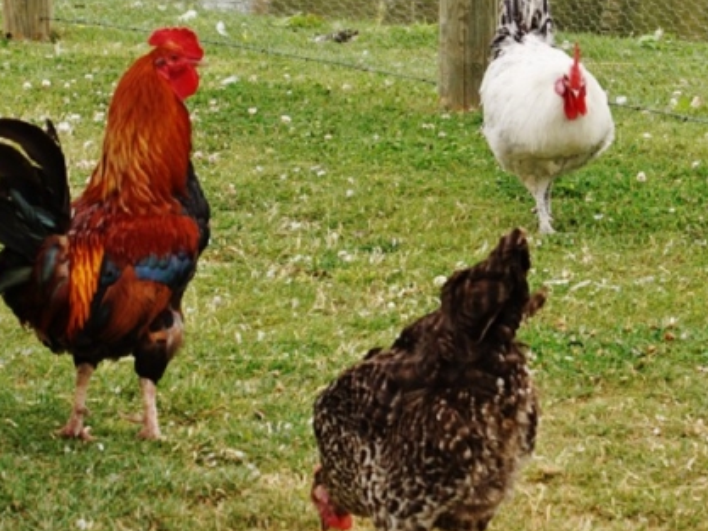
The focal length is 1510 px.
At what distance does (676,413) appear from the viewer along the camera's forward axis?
18.3 feet

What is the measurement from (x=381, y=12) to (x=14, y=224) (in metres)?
10.9

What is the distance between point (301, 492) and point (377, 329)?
1.53 meters

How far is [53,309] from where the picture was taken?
5.15 m

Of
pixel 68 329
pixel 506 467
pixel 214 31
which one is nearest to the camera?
pixel 506 467

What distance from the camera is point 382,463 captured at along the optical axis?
4.22 metres

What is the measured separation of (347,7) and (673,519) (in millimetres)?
12694

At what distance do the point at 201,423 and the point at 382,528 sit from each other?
144 centimetres

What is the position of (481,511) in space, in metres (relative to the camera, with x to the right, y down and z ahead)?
(0.35, 0.68, 4.18)

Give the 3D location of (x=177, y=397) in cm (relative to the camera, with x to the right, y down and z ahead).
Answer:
(-67, 50, 577)

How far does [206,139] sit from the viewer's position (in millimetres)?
9375

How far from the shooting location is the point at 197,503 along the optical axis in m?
4.97

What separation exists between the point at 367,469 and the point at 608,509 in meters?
1.03

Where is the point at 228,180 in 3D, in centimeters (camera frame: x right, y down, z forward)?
(-71, -48, 853)

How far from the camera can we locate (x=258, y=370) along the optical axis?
6.05m

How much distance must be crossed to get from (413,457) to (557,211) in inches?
164

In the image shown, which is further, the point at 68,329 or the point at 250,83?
the point at 250,83

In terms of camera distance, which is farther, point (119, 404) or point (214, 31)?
point (214, 31)

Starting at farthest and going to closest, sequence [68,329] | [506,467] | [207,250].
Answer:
[207,250]
[68,329]
[506,467]

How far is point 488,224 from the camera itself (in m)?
7.86

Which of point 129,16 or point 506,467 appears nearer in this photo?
point 506,467

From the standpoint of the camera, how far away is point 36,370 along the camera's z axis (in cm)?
604

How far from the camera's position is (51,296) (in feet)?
16.8
